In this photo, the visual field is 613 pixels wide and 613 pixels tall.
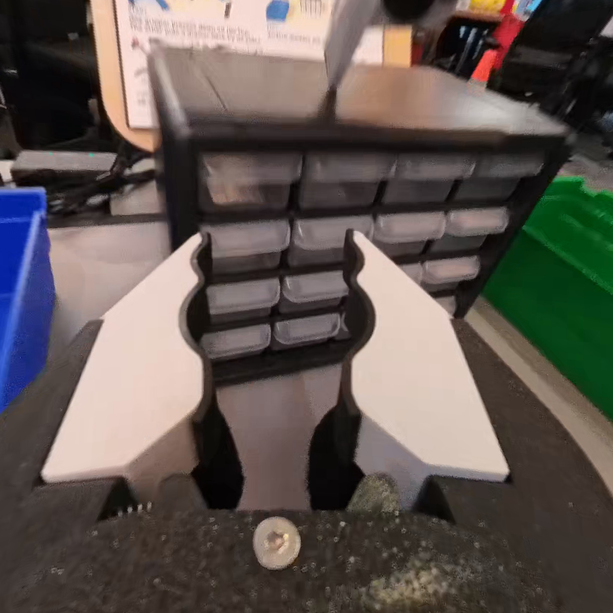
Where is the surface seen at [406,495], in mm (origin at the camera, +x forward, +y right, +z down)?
(70, 17, 32)

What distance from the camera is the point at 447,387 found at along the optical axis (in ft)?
0.26

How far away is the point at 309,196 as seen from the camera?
0.23 metres

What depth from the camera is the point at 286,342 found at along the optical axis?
0.993 feet

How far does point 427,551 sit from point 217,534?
0.089 feet

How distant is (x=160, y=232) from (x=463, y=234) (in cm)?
33.6

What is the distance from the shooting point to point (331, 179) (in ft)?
0.69

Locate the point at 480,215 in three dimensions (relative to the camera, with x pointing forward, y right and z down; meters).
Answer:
(0.290, 0.129, -0.070)

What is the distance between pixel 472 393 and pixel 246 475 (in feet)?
0.77

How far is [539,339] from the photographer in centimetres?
41.7

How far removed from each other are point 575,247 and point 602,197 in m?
0.07

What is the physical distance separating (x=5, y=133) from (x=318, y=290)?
2337mm

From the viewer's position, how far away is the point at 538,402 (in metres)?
0.08

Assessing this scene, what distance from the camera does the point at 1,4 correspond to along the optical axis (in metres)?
1.04

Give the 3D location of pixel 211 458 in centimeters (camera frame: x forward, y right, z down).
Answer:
(27.6, -6.8, 10.5)

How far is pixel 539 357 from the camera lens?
418 millimetres

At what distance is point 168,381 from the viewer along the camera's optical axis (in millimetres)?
77
